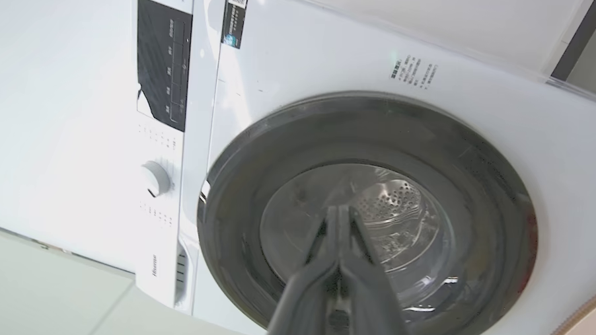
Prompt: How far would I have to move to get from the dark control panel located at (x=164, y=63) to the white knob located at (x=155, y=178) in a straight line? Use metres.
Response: 0.172 metres

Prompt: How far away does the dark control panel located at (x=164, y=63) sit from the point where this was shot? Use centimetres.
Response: 42.0 centimetres

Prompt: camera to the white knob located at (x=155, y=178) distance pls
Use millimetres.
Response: 496 millimetres

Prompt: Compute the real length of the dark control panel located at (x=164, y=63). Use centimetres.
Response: 15.1 centimetres

